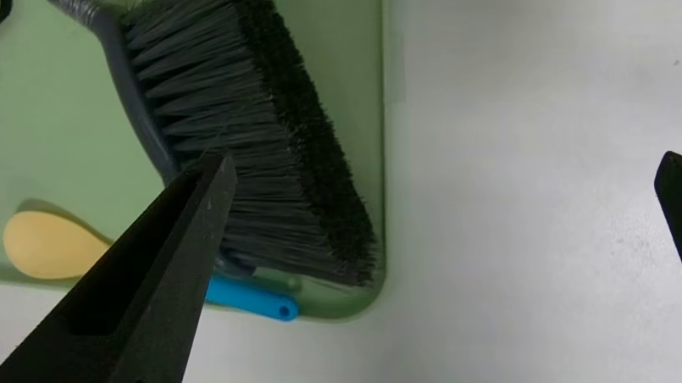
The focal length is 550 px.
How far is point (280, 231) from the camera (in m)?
0.226
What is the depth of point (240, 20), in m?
0.216
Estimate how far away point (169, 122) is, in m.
0.238
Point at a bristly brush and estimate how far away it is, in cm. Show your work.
Location: (212, 81)
Edge pixels: (125, 111), (274, 7)
Size in the image = √((274 - 125)² + (111 - 7)²) = 182 px
Actual size ≈ 7.9 cm
Distance from the camera = focal length · actual size / size in the image = 550 · 7.9 / 182 = 23.9 cm
